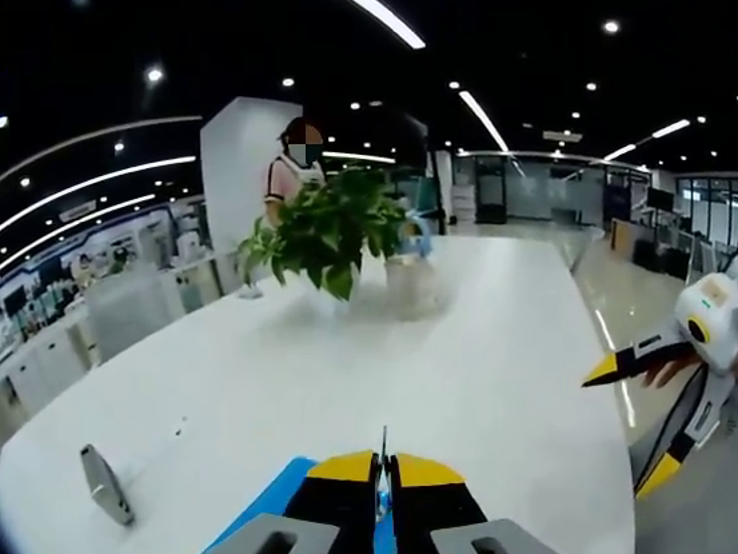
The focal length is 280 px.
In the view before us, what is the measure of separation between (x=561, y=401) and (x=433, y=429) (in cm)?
18.8

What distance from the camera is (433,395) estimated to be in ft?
1.19

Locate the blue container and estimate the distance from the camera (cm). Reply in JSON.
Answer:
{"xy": [272, 505], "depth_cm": 18.0}

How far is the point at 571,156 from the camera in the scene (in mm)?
4323

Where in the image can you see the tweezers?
(382, 446)

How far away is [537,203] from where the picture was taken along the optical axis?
4.93 meters

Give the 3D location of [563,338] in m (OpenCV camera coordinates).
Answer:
(0.375, 0.107, 0.438)

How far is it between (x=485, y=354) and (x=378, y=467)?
0.40 meters

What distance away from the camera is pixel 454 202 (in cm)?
557.8

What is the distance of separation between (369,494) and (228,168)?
3.86 m

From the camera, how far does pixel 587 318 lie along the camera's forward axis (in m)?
0.49

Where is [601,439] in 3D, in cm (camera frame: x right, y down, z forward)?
(28.0, 18.5, 20.8)

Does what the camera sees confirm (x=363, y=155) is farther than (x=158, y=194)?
Yes

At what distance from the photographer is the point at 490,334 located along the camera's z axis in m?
0.50

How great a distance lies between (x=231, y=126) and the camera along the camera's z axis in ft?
9.58

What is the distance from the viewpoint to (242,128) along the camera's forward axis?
2880 millimetres

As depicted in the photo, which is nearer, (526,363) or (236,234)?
(526,363)

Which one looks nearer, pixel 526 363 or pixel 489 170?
pixel 526 363

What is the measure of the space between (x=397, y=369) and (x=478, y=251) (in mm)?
888
